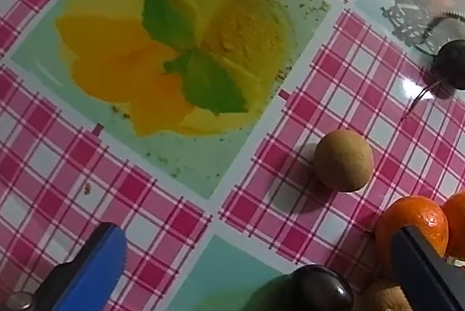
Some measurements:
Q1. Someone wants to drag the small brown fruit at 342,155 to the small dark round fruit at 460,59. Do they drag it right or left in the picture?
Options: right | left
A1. right

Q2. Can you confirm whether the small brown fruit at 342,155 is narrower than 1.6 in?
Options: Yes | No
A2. Yes

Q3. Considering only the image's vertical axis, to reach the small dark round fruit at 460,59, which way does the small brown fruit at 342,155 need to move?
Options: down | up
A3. up

